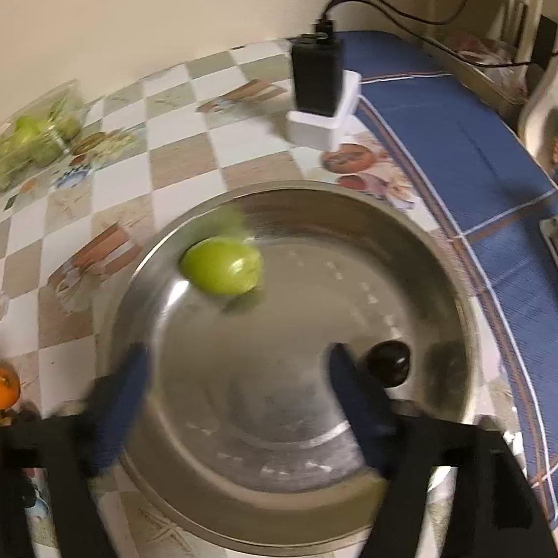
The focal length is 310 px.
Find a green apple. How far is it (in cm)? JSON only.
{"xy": [222, 265], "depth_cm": 18.9}
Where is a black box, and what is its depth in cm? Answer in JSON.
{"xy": [317, 76], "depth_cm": 19.9}
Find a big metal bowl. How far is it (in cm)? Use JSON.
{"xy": [286, 341], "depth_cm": 19.2}
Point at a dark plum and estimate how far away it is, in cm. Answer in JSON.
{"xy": [389, 362], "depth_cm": 15.2}
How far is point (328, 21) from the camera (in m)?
0.164
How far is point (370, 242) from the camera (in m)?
0.197
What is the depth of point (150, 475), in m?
0.143
